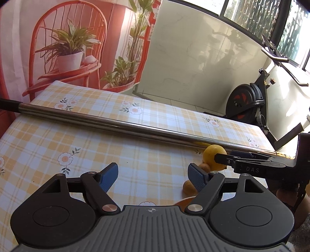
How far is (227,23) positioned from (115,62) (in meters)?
1.15

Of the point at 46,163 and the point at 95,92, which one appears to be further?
the point at 95,92

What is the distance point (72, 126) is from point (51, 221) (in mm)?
296

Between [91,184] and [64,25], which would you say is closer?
[91,184]

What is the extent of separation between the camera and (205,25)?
1.00 metres

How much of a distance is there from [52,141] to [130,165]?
0.17m

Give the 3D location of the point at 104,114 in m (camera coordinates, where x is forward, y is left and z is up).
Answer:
(0.361, 0.123, 0.043)

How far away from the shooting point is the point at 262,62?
1.18m

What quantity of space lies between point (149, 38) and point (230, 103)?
997 millimetres

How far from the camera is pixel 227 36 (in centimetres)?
105.7

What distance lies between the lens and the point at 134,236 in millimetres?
42

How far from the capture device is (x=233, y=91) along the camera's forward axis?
130.6 cm

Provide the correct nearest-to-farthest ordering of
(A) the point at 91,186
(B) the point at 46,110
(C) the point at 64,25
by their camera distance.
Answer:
(A) the point at 91,186
(B) the point at 46,110
(C) the point at 64,25

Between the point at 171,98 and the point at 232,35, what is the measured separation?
96.2 centimetres

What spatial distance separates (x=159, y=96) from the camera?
1.48 meters

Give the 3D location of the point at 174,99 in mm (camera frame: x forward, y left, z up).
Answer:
(1510, -234, 336)

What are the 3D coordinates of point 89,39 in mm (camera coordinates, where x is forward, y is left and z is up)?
(535, 296, 435)

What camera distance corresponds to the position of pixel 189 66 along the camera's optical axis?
1.28 meters

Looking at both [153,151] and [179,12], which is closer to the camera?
[153,151]

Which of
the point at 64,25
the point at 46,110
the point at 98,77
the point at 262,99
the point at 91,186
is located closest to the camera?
the point at 91,186

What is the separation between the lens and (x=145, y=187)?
0.805 ft

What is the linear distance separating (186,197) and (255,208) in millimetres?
218

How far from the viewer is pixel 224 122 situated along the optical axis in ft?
1.64
